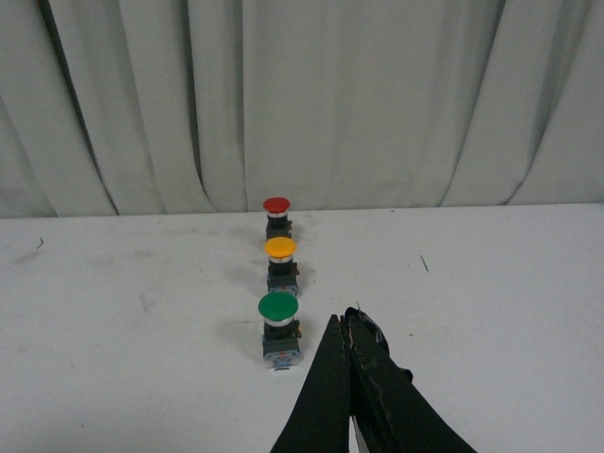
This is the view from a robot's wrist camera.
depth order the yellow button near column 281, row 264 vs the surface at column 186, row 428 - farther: the yellow button near column 281, row 264
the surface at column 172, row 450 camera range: 0.34 m
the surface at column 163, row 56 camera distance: 0.54 m
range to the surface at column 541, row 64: 0.55 m
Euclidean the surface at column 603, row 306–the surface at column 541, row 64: 0.32 m
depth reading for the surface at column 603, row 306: 0.49 m
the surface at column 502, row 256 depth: 0.58 m
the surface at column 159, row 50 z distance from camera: 0.53 m
